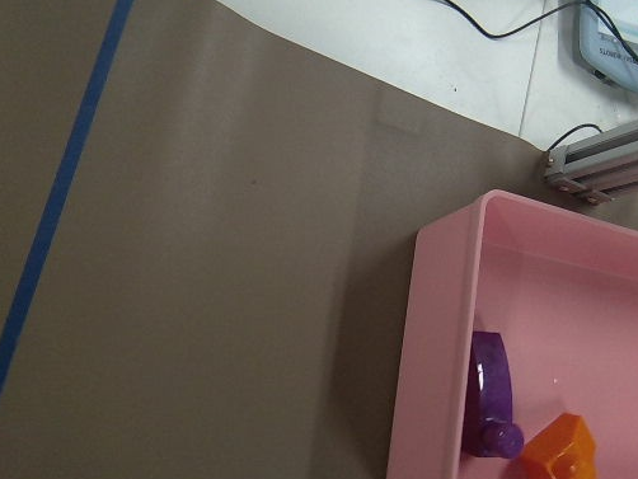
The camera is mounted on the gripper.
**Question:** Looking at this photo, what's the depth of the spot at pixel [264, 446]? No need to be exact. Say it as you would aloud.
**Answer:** Forty-two centimetres.

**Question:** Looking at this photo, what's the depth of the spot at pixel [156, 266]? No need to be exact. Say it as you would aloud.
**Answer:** Forty-one centimetres.

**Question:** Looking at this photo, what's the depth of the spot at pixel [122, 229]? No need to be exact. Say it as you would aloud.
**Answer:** Forty centimetres.

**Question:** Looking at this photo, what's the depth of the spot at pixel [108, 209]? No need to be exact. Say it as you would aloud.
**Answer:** Forty centimetres.

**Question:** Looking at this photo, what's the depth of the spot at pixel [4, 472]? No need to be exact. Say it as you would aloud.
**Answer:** Thirty-six centimetres.

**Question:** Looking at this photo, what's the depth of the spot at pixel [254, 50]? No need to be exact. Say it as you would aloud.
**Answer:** Forty-five centimetres.

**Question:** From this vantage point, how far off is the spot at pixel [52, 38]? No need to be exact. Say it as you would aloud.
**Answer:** Forty-one centimetres.

